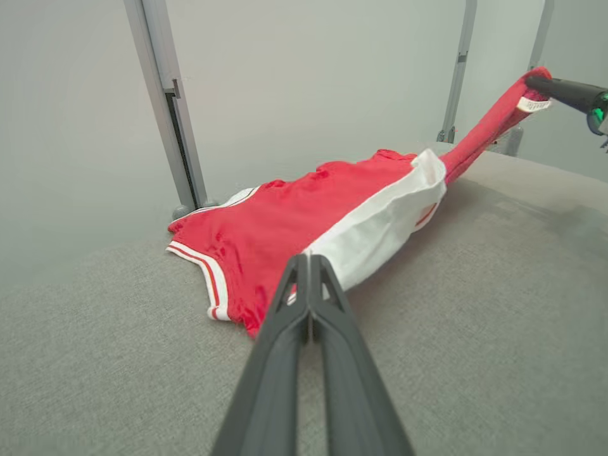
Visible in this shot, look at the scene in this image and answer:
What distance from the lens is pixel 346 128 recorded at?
3.020ft

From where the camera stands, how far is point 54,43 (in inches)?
19.69

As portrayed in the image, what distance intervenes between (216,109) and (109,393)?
60.7 cm

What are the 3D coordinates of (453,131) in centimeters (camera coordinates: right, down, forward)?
(61.3, -39.5, 125.0)

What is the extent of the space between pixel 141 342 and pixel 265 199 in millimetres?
234

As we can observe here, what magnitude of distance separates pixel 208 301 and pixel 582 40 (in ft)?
4.25

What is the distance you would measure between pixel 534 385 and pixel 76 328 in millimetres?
356

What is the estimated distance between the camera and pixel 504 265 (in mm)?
295

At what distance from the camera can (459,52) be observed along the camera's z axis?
3.545 feet

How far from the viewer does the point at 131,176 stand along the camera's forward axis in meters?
0.65

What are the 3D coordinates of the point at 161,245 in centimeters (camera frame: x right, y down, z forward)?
(-16.9, 2.1, 37.1)

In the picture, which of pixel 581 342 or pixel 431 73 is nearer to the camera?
pixel 581 342

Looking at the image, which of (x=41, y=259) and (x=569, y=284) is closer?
(x=569, y=284)

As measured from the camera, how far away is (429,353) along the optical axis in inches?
8.57

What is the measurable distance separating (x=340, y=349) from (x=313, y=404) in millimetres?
149

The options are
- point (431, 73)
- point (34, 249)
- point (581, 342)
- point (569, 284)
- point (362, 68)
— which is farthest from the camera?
point (431, 73)

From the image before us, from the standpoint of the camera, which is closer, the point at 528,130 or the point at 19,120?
the point at 19,120

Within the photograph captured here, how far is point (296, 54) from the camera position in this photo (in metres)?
0.74

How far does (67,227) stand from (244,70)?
0.48 meters

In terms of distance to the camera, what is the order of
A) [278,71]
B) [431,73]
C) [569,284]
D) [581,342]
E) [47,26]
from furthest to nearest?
[431,73], [278,71], [47,26], [569,284], [581,342]

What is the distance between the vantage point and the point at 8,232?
1.825 ft

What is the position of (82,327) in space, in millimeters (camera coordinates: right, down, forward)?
(-187, 84, 258)

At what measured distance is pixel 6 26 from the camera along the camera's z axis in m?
0.46
